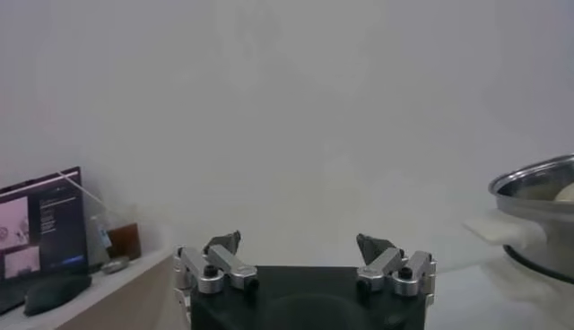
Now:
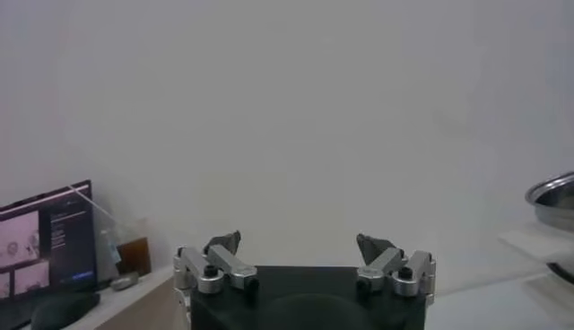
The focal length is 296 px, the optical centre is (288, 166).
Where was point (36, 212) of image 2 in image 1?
[25, 198]
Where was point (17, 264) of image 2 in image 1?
[7, 249]
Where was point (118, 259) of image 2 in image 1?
[109, 244]
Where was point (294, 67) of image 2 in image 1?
[282, 58]
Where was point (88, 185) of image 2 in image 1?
[77, 171]
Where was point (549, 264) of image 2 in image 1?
[504, 246]
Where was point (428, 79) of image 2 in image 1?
[411, 72]
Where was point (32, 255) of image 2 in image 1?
[23, 240]
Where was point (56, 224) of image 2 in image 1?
[45, 210]
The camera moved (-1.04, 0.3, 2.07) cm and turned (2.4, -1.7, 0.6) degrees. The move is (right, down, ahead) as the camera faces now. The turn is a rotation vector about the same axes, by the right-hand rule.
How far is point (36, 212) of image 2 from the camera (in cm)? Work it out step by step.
Same point in image 1: (25, 198)
Lens distortion: small
Without the rotation = (25, 198) rotated by (-2.4, 1.7, -0.6) degrees = (39, 212)
Shift in x = 39 - 36 = 3 px, too small to triangulate
Estimated depth ~ 72.9 cm
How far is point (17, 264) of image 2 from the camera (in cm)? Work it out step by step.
Same point in image 1: (7, 249)
Lens distortion: small
Without the rotation = (7, 249) rotated by (-2.4, 1.7, -0.6) degrees = (21, 263)
Shift in x = 21 - 17 = 4 px, too small to triangulate
Estimated depth ~ 71.2 cm
